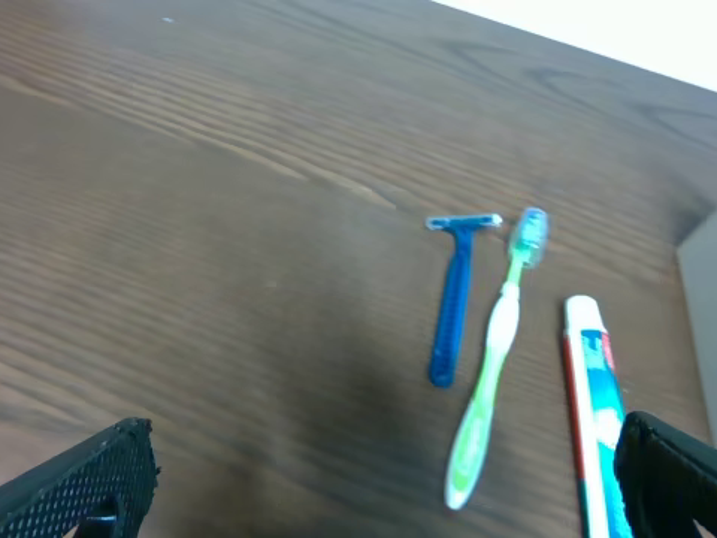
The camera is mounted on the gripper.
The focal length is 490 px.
Prompt: distance from camera to the toothbrush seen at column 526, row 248?
1: 295 mm
2: 605 mm
Response: 1: 295 mm

Prompt: In this picture, how far from the camera is the blue razor?
1: 303 mm
2: 177 mm
Response: 1: 303 mm

Prompt: gripper axis vs the blue razor: inside 30 mm?
1: Yes
2: No
Response: 2: No

Prompt: Could you tell me how far to the left or right the toothbrush is from the fingers?
1: left 93 mm
2: right 93 mm
Response: 2: right 93 mm

